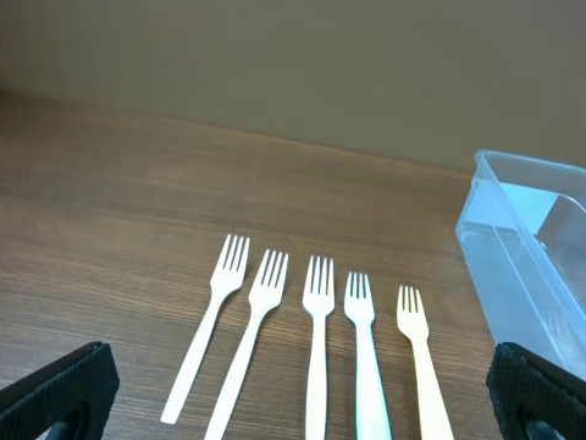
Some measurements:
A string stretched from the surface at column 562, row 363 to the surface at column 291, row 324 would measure 7.4 in.
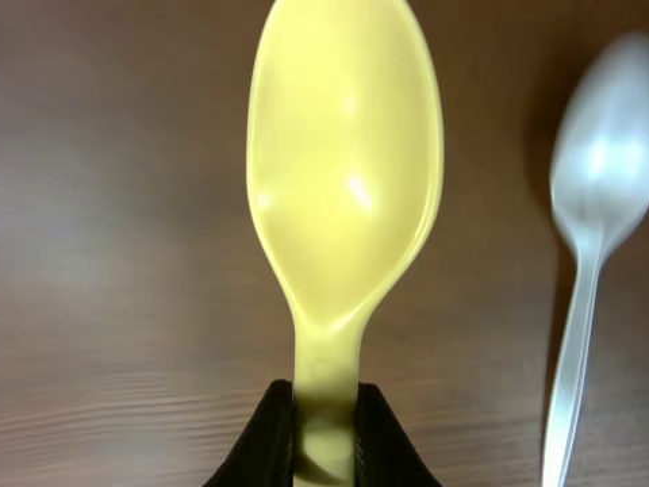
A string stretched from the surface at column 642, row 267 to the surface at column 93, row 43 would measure 9.0 in.
